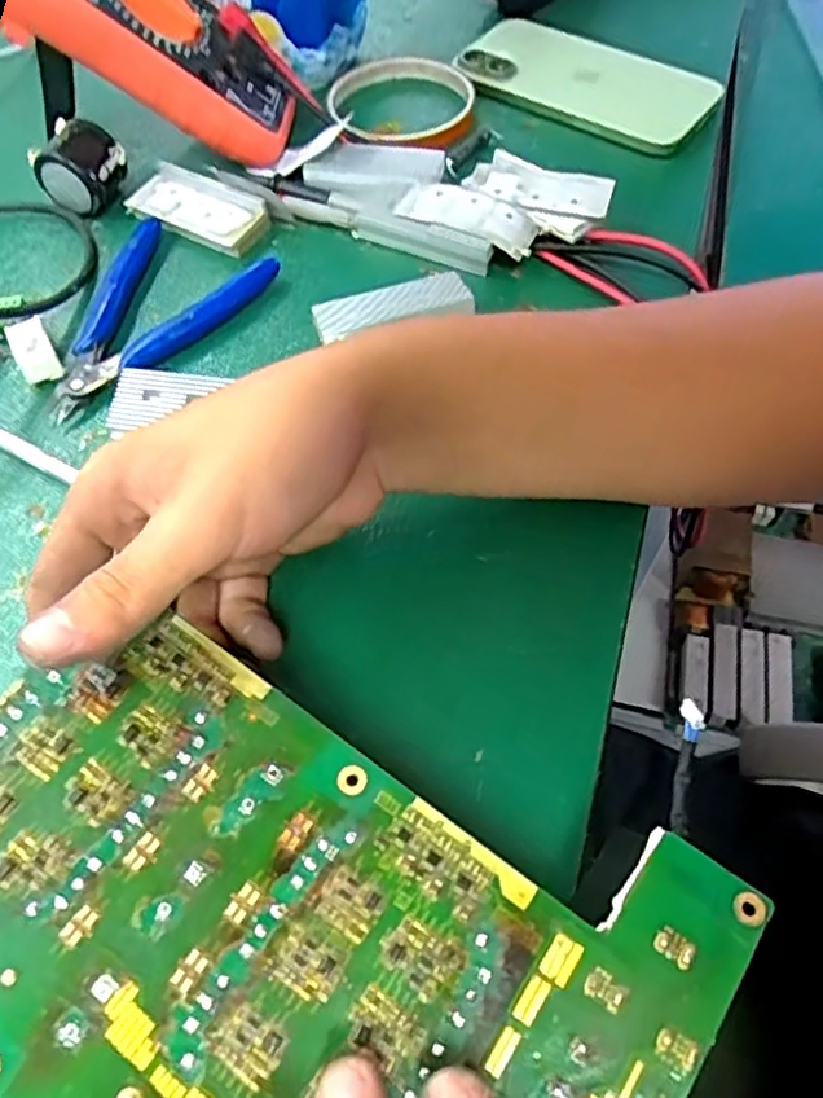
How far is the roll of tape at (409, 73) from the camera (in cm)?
42.1
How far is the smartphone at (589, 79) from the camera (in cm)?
42.5
